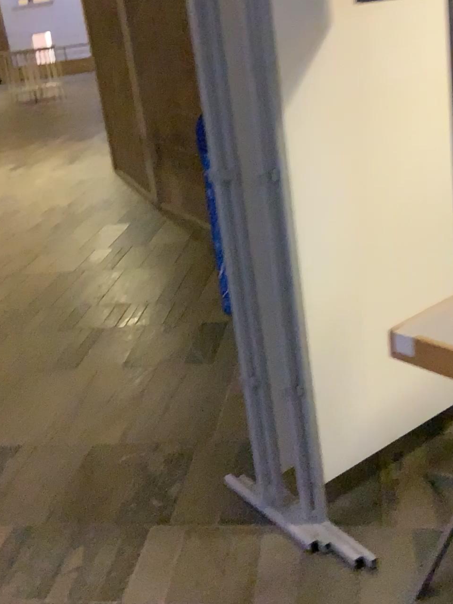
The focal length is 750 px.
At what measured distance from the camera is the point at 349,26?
1830mm

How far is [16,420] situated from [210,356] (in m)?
0.87

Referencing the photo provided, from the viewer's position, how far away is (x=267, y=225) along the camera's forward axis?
1.92m

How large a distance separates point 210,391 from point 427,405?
0.94 metres

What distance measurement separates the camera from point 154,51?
16.0ft

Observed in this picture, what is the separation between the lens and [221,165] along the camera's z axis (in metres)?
1.88

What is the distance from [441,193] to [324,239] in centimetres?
46

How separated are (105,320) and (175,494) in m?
1.55

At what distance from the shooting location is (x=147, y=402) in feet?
9.81

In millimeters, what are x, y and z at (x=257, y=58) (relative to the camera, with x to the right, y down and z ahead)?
(74, -580, 1758)

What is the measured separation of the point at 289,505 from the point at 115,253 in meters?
2.75

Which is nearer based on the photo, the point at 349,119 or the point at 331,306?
the point at 349,119

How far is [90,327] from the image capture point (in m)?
3.76

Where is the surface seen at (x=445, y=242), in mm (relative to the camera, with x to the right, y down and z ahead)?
(649, -177, 2249)

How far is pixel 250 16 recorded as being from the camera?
173 centimetres

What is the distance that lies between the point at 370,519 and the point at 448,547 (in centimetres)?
23

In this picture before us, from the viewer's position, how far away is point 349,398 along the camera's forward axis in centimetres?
215

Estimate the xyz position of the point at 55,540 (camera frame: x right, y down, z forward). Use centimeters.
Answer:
(-51, 71, 227)

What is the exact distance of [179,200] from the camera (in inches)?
192
